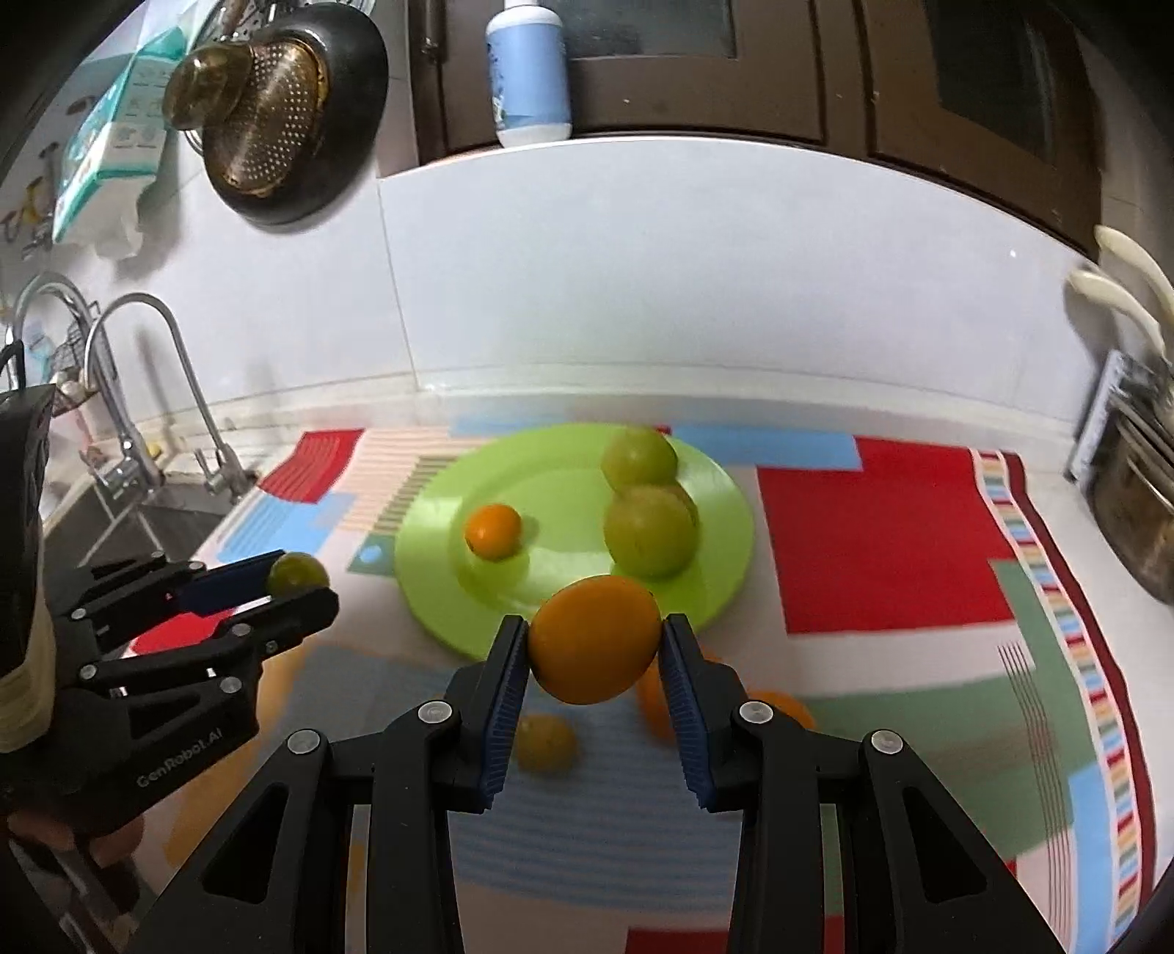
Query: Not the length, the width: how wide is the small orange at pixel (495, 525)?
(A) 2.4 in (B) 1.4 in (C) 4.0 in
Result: (B)
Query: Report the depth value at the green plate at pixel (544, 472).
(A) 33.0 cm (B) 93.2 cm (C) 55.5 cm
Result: (A)
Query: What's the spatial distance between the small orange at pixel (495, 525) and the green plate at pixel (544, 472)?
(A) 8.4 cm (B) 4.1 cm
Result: (A)
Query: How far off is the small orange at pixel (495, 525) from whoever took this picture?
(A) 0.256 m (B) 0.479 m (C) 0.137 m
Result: (A)
